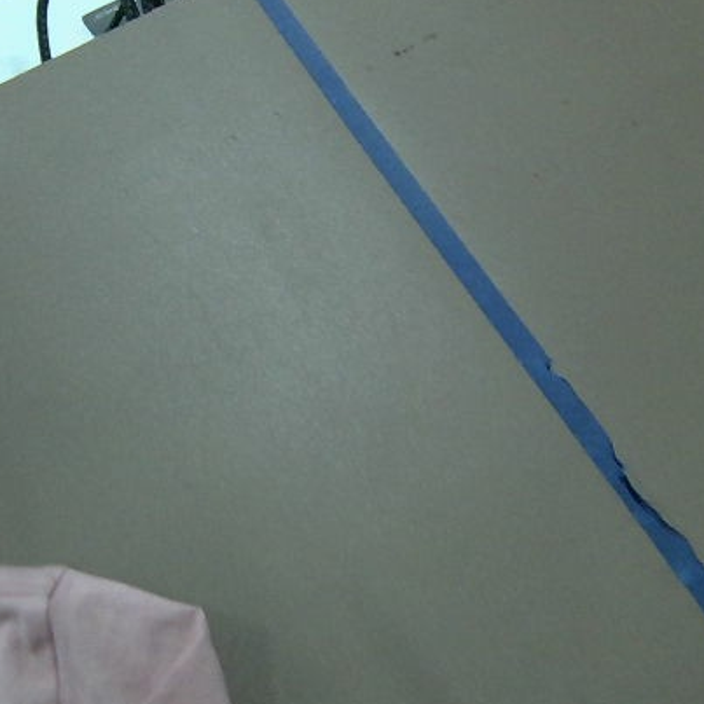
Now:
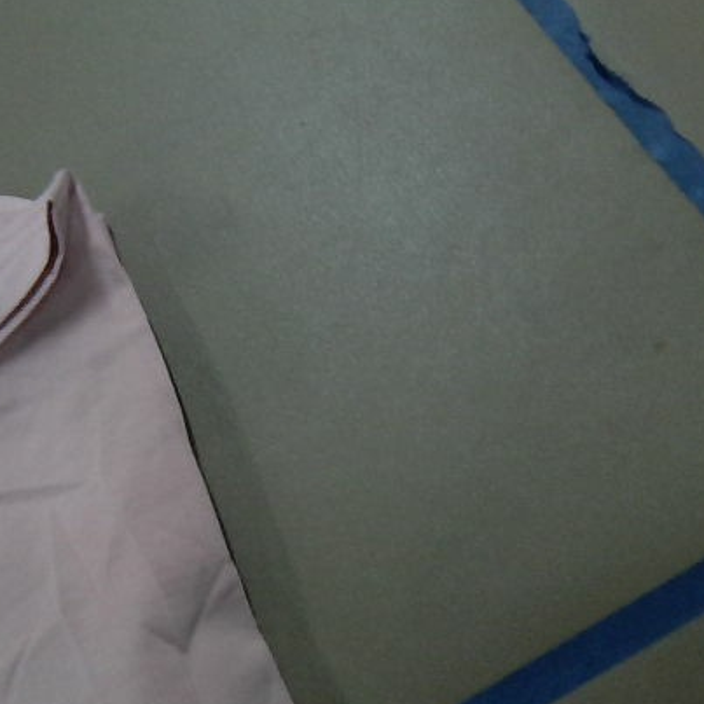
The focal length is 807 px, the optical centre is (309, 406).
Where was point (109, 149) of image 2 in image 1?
[205, 532]
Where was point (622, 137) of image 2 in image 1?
[655, 562]
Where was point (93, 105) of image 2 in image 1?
[187, 486]
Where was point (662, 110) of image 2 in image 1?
[684, 541]
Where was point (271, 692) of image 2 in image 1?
out of view
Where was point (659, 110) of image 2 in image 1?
[682, 541]
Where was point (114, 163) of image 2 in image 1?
[211, 546]
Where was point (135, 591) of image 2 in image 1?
out of view
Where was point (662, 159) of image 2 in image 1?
[688, 585]
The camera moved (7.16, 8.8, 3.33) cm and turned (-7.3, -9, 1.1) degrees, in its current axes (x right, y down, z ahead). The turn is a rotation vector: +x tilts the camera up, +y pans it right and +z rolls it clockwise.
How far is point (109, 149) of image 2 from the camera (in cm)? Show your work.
In image 1: (205, 532)
Lens distortion: small
Without the rotation = (205, 532) rotated by (7.3, 9, -1.1) degrees = (334, 428)
Disparity in y = 428 − 149 = 279 px
Pixels from centre = 428 − 406 = 22 px
Depth = (focal length × move down − pixels from centre × move ahead) / disparity = (807 × 8.8 − 22 × 3.33) / 279 = (7101.6 − 73.26) / 279 = 7028.34 / 279 = 25.2 cm
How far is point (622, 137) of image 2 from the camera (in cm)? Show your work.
In image 1: (655, 562)
Lens distortion: small
Without the rotation = (655, 562) rotated by (7.3, 9, -1.1) degrees = (812, 458)
Disparity in y = 458 − 137 = 321 px
Pixels from centre = 458 − 406 = 52 px
Depth = (focal length × move down − pixels from centre × move ahead) / disparity = (807 × 8.8 − 52 × 3.33) / 321 = (7101.6 − 173.16) / 321 = 6928.44 / 321 = 21.6 cm
